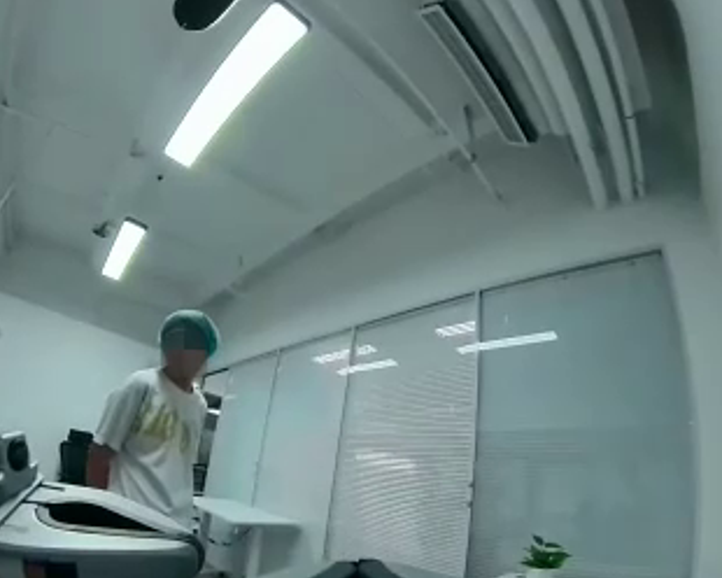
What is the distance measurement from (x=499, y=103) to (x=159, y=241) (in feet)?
12.947

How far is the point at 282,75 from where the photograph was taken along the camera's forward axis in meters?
2.534

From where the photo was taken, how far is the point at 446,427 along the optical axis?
2.103m

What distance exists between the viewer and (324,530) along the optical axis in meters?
2.282

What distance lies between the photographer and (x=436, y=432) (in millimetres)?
2127

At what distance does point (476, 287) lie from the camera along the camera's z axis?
2.486 m

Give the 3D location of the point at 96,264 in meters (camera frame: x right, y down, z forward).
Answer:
(-3.519, -0.520, 4.248)

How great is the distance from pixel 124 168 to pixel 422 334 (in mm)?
3120

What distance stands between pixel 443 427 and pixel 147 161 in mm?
3366

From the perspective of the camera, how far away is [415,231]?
10.586 feet

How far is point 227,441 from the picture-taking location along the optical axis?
384.4cm

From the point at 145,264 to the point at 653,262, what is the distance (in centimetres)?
541.0

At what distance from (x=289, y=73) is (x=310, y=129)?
0.492 m

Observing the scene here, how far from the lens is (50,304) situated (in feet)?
12.194

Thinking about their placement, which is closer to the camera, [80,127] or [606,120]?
[606,120]

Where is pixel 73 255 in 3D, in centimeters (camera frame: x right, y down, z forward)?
(-386.7, -68.9, 418.4)

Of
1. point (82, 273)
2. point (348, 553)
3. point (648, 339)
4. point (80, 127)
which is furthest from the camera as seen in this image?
point (82, 273)

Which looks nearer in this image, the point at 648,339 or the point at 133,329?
the point at 648,339

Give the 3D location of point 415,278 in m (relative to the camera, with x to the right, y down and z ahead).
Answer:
(0.447, -0.093, 2.942)

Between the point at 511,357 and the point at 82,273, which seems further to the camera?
the point at 82,273

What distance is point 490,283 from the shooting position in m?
2.423

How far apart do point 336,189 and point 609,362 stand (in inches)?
105.31

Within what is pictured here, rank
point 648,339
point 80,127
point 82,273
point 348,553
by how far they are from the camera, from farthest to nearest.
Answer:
point 82,273, point 80,127, point 348,553, point 648,339
